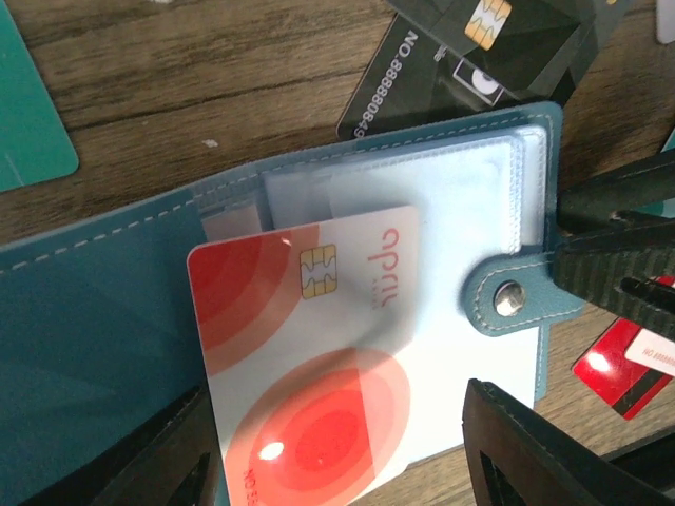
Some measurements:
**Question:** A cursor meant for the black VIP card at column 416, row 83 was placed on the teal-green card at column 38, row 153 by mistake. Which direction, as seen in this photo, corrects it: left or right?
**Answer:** right

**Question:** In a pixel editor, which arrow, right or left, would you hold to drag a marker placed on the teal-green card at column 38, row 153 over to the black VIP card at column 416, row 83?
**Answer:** right

